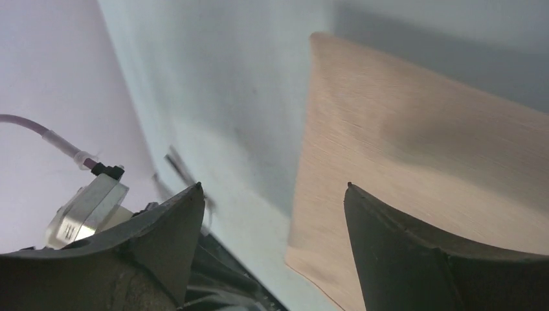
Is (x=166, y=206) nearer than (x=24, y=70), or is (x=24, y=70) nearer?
(x=166, y=206)

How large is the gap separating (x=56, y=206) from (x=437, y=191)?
88.0 cm

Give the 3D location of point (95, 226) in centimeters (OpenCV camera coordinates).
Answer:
(-12.3, 4.8, 18.8)

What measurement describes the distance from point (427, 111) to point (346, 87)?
5.3 centimetres

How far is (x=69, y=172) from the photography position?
716 millimetres

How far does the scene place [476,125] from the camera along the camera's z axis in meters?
0.13

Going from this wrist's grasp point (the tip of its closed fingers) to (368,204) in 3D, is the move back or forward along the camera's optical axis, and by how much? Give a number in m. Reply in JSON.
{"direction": "back", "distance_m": 0.039}

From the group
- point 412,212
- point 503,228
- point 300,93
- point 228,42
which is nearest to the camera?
point 503,228

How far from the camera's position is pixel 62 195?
0.72m

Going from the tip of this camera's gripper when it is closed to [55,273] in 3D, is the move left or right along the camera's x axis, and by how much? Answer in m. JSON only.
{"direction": "left", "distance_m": 0.036}

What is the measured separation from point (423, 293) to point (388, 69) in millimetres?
120

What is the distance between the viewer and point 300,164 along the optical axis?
25.0 cm

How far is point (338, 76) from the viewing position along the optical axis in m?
0.18

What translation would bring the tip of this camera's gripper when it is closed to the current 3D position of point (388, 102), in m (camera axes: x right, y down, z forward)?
(0.066, -0.047, 0.011)

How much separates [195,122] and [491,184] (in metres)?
0.36

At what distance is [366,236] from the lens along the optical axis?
11.0 centimetres

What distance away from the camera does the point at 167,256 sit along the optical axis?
9.6 cm

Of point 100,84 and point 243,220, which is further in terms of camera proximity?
point 100,84

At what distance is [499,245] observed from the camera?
14.1cm

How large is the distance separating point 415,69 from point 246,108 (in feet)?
0.58

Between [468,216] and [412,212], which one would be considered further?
[412,212]

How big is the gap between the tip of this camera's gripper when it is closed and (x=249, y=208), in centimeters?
23.8

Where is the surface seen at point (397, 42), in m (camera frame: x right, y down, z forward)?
(0.063, -0.059, 0.144)

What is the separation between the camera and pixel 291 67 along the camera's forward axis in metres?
0.21

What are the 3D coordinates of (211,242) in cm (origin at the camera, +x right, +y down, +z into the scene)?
(-14.2, 18.8, 60.2)

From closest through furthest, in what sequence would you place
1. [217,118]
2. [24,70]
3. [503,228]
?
1. [503,228]
2. [217,118]
3. [24,70]

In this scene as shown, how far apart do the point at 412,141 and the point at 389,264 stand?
91 millimetres
